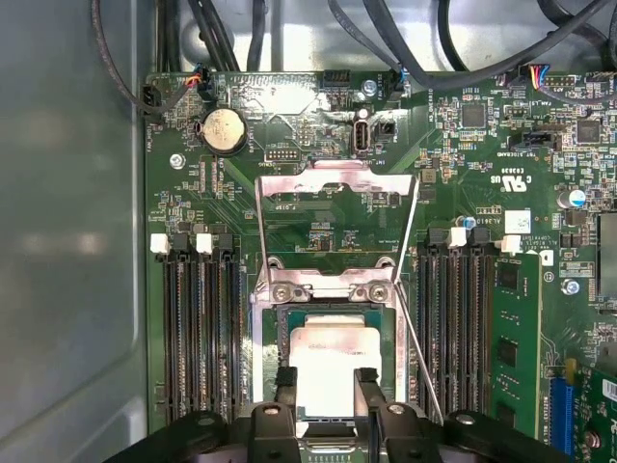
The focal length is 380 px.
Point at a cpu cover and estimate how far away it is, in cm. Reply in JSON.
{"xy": [338, 180], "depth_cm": 18.2}
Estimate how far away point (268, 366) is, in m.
0.187
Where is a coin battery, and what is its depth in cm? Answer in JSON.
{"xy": [223, 131], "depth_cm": 18.2}
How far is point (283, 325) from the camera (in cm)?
18.3
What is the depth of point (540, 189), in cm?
18.9
